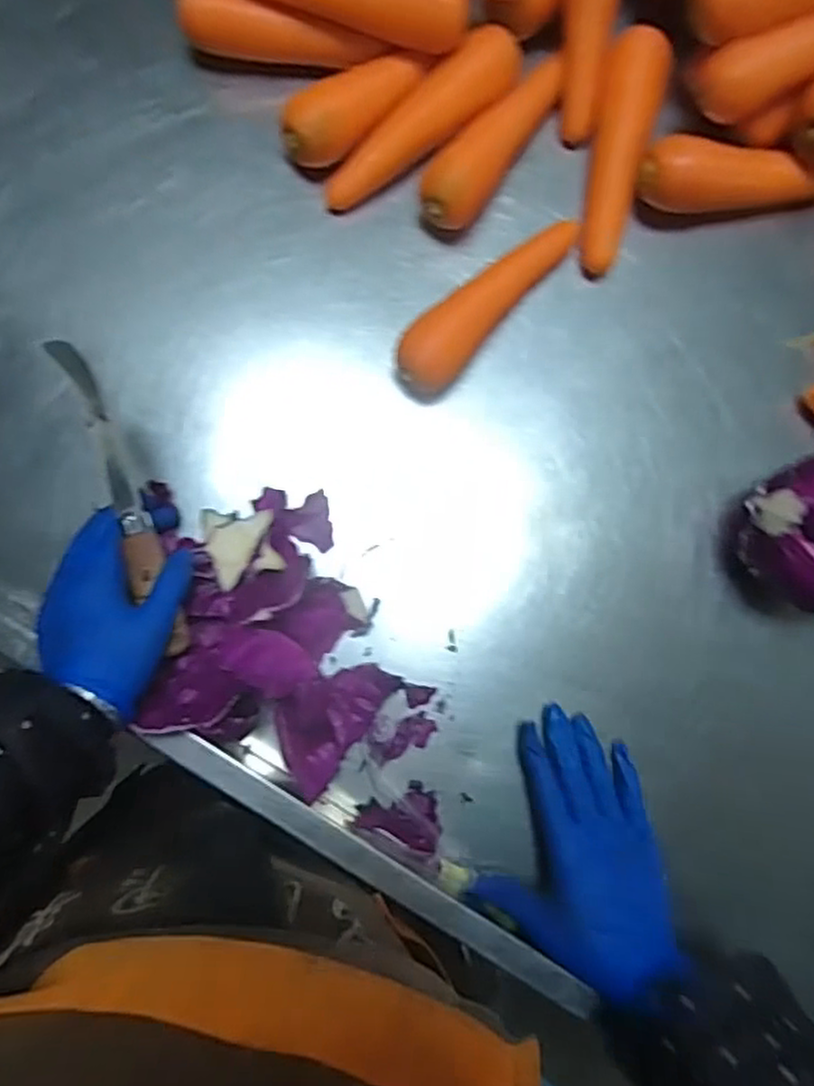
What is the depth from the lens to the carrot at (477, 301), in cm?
53.6
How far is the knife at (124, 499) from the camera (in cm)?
44.6
